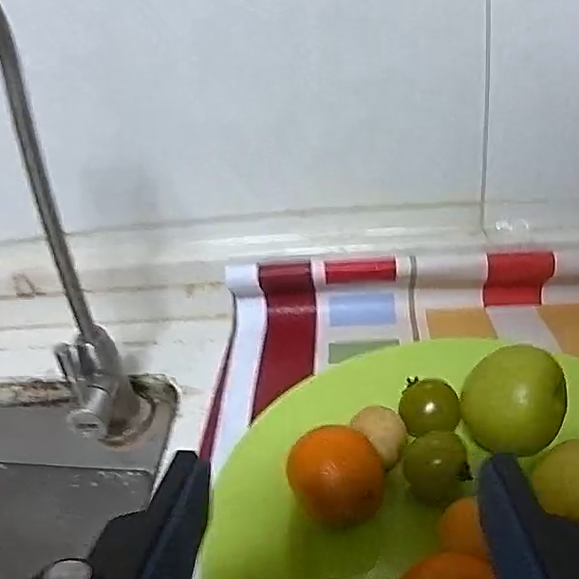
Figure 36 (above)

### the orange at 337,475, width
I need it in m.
0.03

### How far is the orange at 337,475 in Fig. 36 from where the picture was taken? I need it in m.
0.21

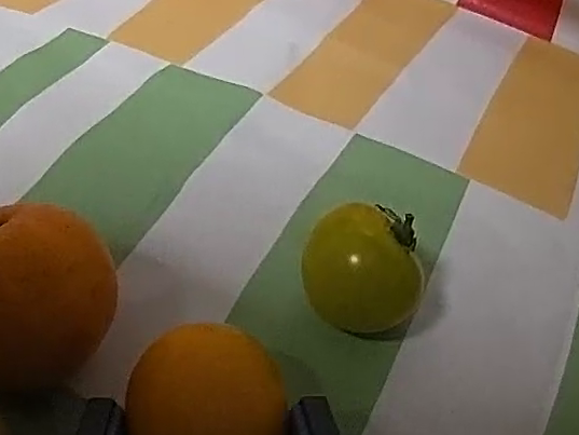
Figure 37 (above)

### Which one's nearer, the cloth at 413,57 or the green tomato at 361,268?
green tomato

